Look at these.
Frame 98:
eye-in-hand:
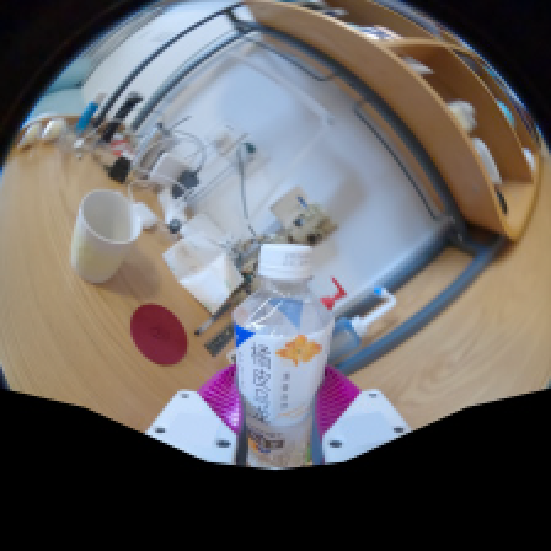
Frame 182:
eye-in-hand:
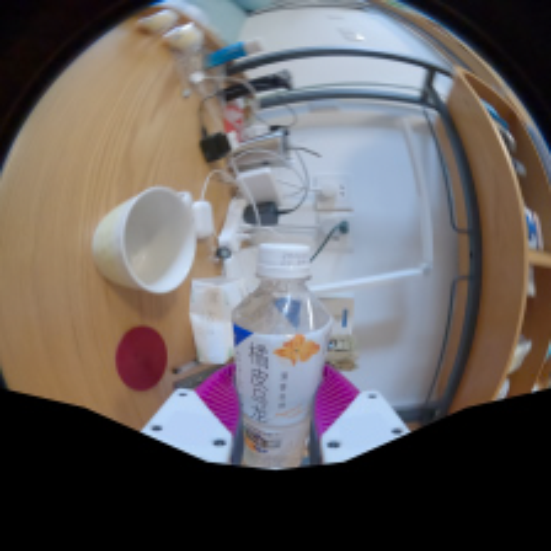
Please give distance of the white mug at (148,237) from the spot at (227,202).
around 0.227 m

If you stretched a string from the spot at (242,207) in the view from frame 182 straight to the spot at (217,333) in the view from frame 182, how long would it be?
around 0.240 m

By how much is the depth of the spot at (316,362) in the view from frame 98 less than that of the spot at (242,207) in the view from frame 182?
0.304 m

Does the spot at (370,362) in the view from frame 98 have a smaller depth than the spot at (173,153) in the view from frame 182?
no

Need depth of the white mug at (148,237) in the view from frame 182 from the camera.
around 0.209 m

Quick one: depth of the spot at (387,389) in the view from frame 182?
around 0.437 m

